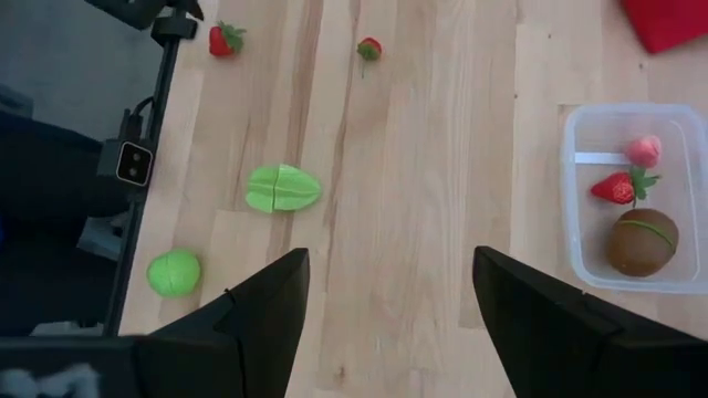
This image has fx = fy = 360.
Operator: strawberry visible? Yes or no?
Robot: yes
